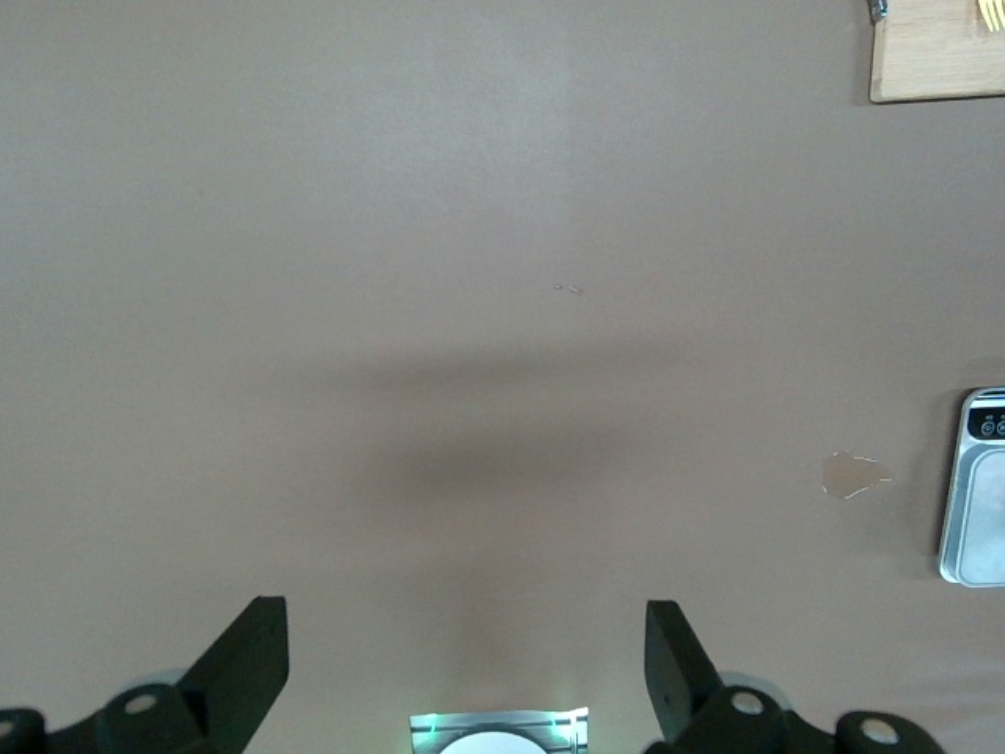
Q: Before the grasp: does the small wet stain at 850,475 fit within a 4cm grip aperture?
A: nope
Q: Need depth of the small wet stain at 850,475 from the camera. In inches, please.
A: 23.4in
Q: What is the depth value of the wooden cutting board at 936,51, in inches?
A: 19.4in
